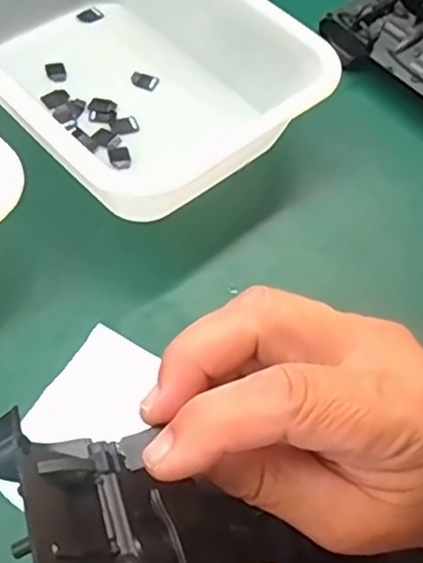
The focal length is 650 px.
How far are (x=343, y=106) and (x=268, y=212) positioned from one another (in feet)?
0.358

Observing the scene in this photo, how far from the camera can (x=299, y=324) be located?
0.190m

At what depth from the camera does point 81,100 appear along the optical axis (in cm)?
45.6

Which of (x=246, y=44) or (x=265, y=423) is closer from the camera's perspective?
(x=265, y=423)

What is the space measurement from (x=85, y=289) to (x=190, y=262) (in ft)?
0.216

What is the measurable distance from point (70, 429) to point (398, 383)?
0.185 metres

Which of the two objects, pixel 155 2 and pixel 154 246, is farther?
pixel 155 2

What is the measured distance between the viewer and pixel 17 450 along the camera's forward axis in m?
0.154

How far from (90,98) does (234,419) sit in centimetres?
34.2

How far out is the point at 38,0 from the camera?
19.18 inches

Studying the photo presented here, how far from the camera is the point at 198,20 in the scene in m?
0.469

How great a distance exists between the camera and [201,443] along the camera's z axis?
17.7 cm

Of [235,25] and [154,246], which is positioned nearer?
[154,246]

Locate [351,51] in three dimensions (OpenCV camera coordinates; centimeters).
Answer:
(10.4, -17.2, 50.1)

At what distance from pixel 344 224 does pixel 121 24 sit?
240 millimetres

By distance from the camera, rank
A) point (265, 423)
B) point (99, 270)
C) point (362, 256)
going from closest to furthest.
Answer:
point (265, 423), point (99, 270), point (362, 256)

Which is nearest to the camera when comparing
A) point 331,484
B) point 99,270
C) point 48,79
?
point 331,484

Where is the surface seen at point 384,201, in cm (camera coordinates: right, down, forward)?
(11.3, -5.2, 43.9)

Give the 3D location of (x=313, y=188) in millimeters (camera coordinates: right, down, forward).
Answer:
(66, -61, 436)

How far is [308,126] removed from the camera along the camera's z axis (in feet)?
1.497

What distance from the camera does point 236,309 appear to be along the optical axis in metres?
0.192

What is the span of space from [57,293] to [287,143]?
18.7 cm

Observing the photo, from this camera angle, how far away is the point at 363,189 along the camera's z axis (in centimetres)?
44.0
